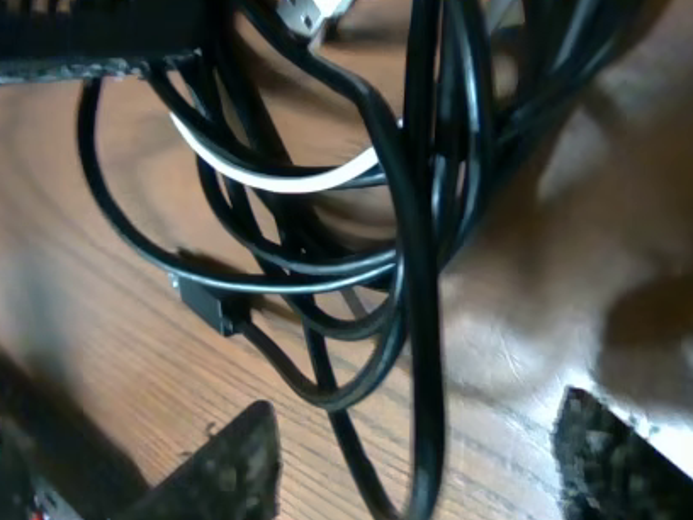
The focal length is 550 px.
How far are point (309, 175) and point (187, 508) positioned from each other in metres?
0.075

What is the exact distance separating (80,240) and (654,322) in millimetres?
234

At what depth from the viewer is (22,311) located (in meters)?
0.348

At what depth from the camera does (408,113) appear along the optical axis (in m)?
0.094

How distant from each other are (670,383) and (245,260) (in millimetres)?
118

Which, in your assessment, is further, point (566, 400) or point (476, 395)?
point (476, 395)

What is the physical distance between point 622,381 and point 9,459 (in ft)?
1.128

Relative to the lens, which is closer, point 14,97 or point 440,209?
point 440,209

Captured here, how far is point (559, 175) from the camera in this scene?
0.093m

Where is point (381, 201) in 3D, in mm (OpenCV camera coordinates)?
(8, -13, 124)

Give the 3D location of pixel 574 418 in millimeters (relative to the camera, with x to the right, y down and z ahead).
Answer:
(36, 25, 84)

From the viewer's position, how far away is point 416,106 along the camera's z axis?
0.305 ft

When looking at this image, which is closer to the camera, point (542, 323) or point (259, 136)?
point (542, 323)

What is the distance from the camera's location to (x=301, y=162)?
139 mm

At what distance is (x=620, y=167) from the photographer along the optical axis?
0.281 ft

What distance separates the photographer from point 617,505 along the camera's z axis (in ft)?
0.213

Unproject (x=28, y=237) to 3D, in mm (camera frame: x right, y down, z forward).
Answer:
(-162, -12, 299)

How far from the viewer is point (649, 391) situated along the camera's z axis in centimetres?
9.3

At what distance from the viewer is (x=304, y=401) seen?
16.9 centimetres

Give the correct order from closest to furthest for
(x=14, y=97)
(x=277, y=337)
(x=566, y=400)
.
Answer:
1. (x=566, y=400)
2. (x=277, y=337)
3. (x=14, y=97)

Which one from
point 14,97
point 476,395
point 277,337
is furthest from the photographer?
point 14,97

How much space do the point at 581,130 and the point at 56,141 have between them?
21.9 centimetres

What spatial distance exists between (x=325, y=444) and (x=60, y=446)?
0.750 feet
